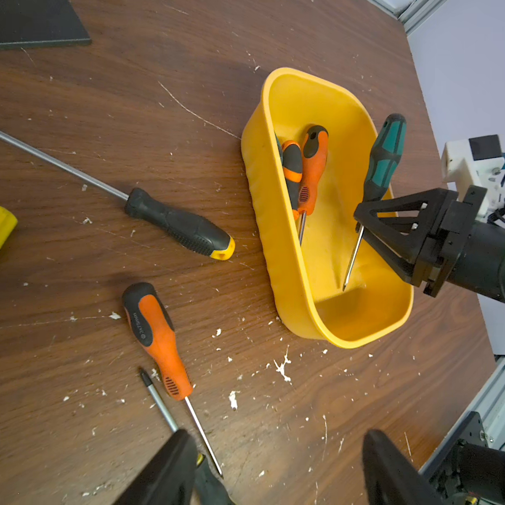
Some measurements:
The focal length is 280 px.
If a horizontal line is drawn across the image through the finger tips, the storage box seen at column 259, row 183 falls above it.
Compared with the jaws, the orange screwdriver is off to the left.
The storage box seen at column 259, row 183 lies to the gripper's left.
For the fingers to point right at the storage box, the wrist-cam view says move up.
